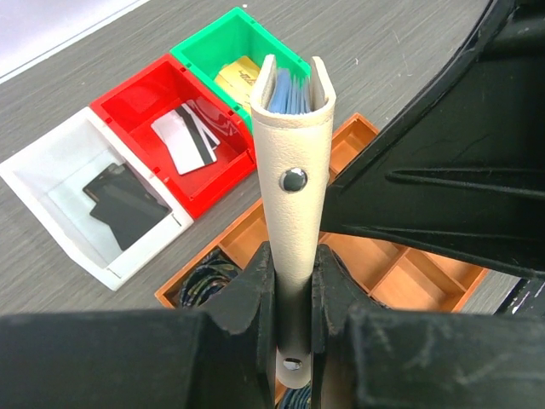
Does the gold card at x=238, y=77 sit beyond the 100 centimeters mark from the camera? no
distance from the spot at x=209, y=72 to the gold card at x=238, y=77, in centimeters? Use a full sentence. The spot at x=209, y=72 and the gold card at x=238, y=77 are 4.2 centimeters apart.
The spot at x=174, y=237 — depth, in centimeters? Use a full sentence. The estimated depth of the spot at x=174, y=237 from the camera is 45.3 centimeters.
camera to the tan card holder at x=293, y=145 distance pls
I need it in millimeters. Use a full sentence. The tan card holder at x=293, y=145 has a depth from the camera of 85 millimeters.
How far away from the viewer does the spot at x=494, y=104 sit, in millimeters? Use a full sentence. The spot at x=494, y=104 appears at a camera distance of 93 millimeters.
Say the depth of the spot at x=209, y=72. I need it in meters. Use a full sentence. The spot at x=209, y=72 appears at a camera distance of 0.545 meters.
